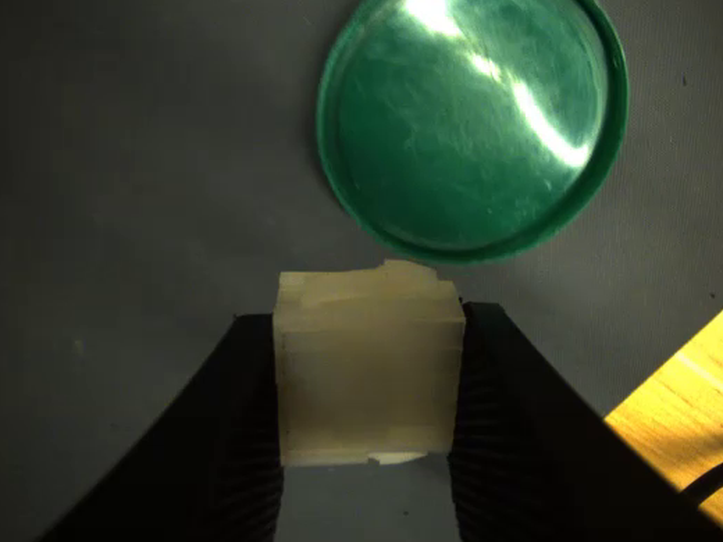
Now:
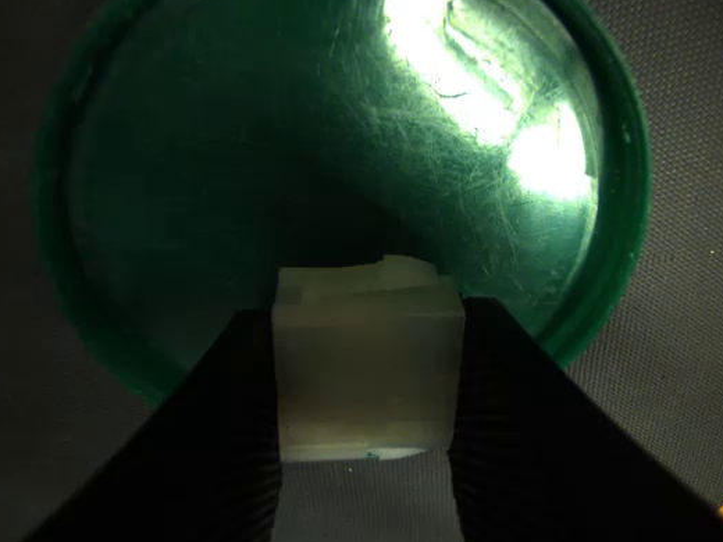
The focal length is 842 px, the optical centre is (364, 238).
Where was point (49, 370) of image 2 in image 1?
[302, 219]
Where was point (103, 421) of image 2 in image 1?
[330, 256]
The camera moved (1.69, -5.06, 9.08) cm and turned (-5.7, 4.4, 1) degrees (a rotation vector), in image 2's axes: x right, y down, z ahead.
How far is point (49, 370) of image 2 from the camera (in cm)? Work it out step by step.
Same point in image 1: (302, 219)
Lens distortion: small
Without the rotation = (302, 219) rotated by (5.7, -4.4, -1) degrees = (235, 136)
Shift in y = 136 - 370 = -234 px
Pixels from centre = 136 - 238 = -102 px
Depth = (focal length × move down - pixels from centre × move ahead) / shift = (842 × (-5.06) - (-102) × 9.08) / (-234) = (-4260.52 - (-926.16)) / (-234) = -3334.36 / (-234) = 14.2 cm
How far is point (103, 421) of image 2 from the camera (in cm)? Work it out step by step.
Same point in image 1: (330, 256)
Lens distortion: small
Without the rotation = (330, 256) rotated by (5.7, -4.4, -1) degrees = (264, 173)
Shift in y = 173 - 421 = -248 px
Pixels from centre = 173 - 238 = -65 px
Depth = (focal length × move down - pixels from centre × move ahead) / shift = (842 × (-5.06) - (-65) × 9.08) / (-248) = (-4260.52 - (-590.2)) / (-248) = -3670.32 / (-248) = 14.8 cm
